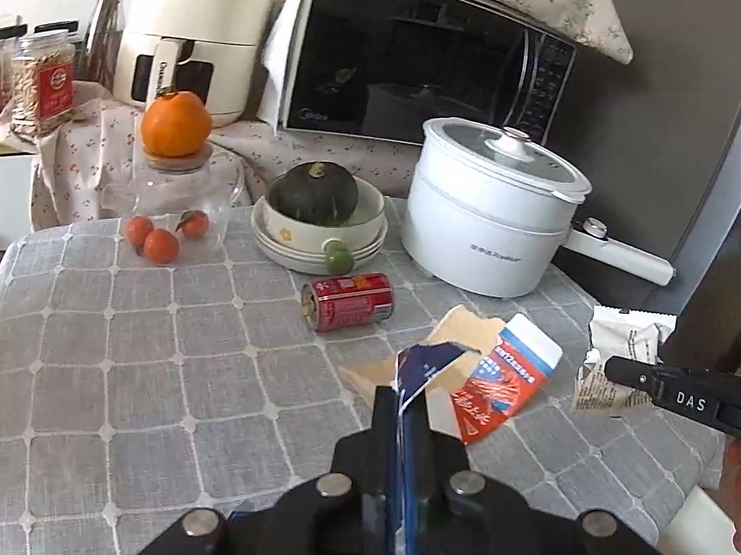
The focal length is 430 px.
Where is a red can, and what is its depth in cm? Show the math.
Location: (349, 302)
Opposite edges: (343, 276), (352, 326)
Size in pixels = sqrt((352 - 343)**2 + (326 - 276)**2) = 51 px
Actual size ~ 5.1 cm
Depth = focal length * actual size / size in pixels = 430 * 5.1 / 51 = 43.0 cm
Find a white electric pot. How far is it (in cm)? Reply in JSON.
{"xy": [487, 210], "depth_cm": 46.9}
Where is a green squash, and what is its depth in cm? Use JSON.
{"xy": [314, 197], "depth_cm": 46.6}
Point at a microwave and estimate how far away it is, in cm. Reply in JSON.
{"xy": [418, 58], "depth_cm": 54.2}
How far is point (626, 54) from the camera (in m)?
0.553
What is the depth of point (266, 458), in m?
0.293
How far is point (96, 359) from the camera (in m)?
0.301
